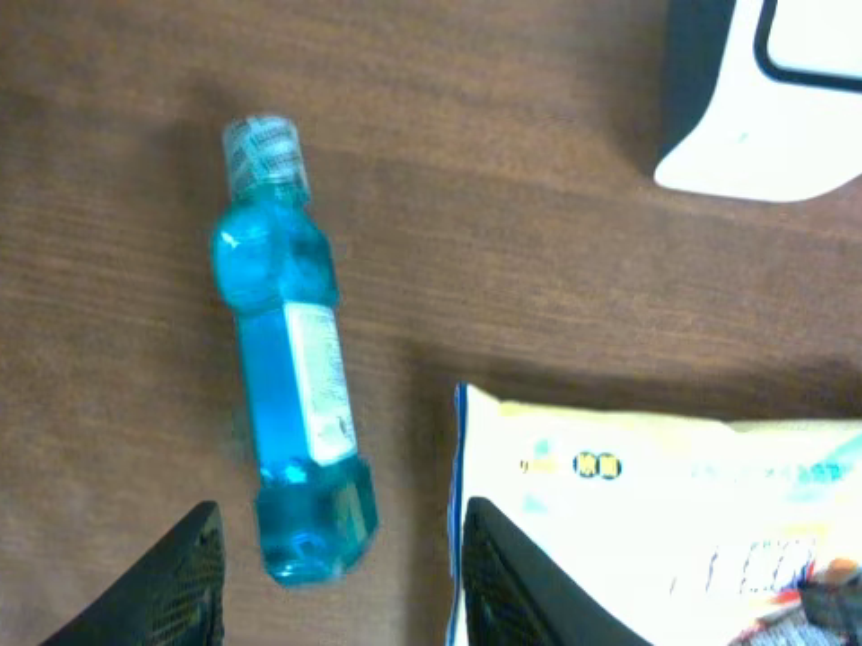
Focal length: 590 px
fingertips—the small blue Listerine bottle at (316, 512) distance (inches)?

It measures 4.1 in.

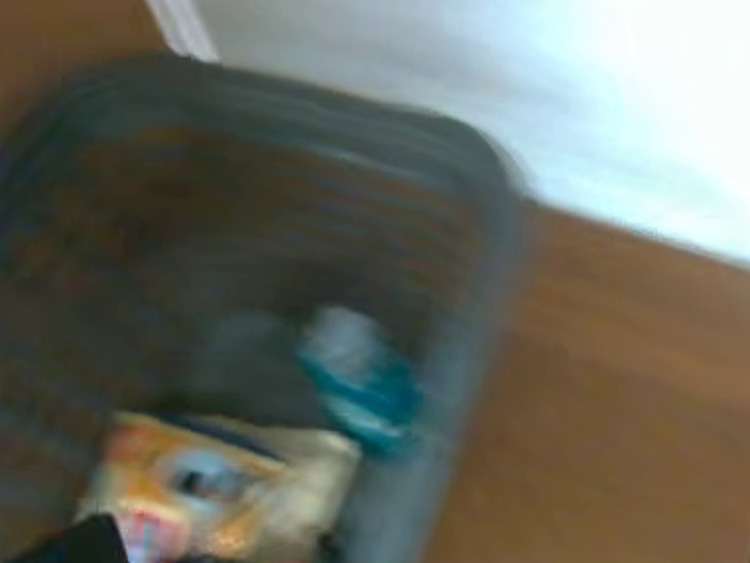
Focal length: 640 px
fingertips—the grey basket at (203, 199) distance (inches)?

It measures 16.7 in.

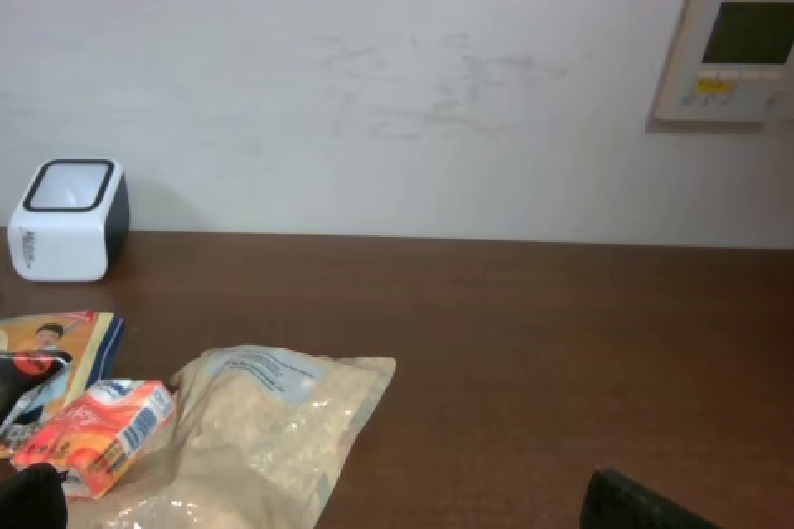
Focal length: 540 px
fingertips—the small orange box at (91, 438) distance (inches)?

It measures 8.7 in.

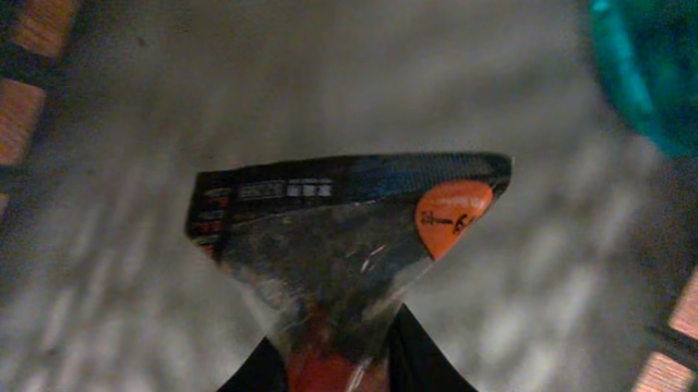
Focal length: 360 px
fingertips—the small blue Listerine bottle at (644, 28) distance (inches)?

It measures 5.2 in.

